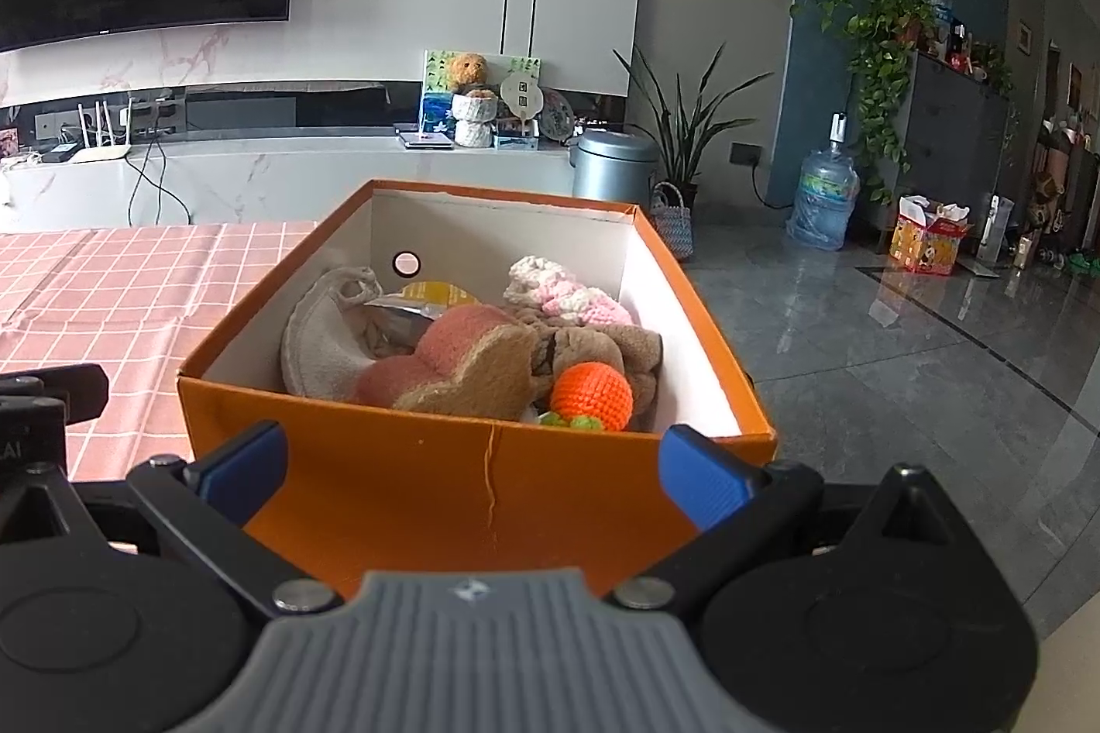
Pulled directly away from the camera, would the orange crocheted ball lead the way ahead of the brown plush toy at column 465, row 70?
no

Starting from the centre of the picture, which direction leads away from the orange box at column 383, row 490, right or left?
right

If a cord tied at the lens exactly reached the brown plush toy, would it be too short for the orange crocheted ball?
no

